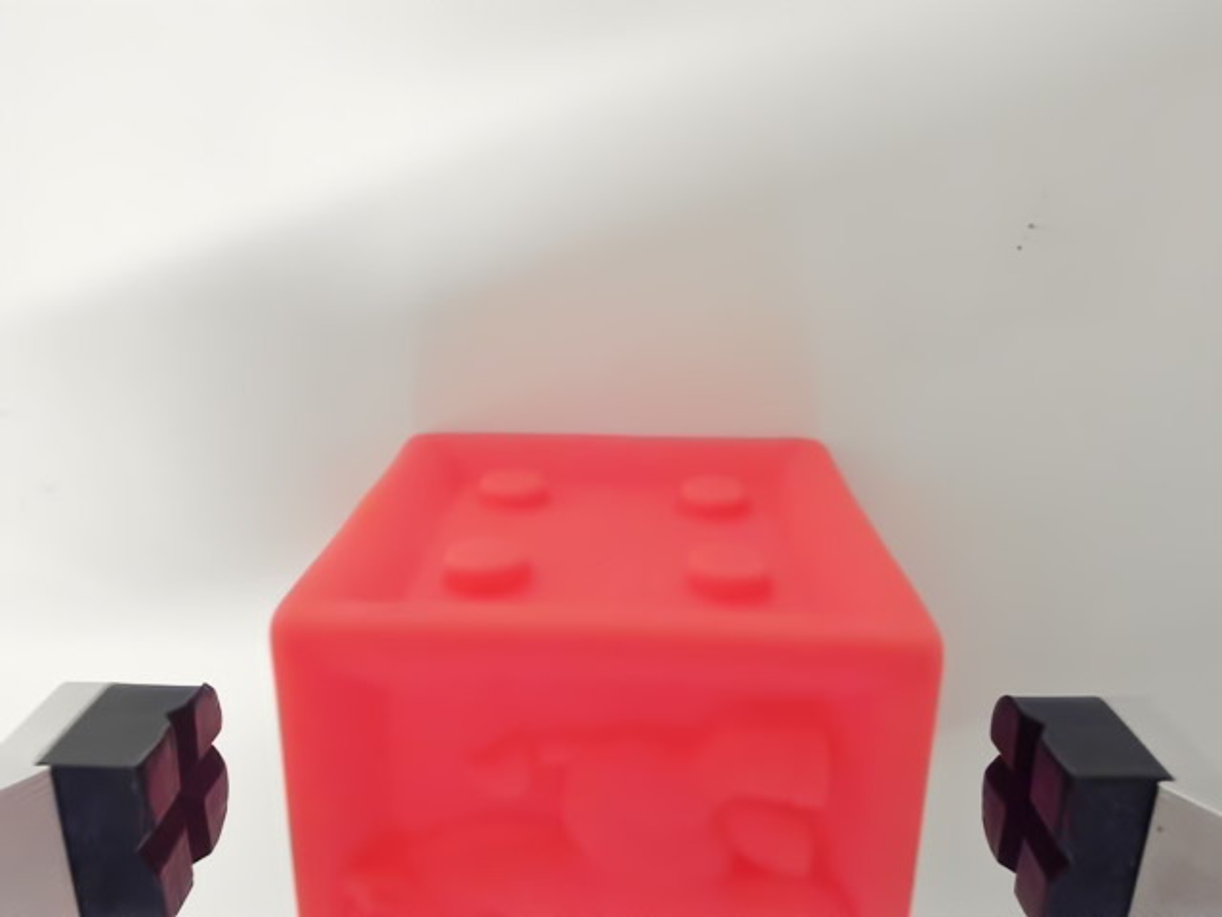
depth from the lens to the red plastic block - 81 millimetres.
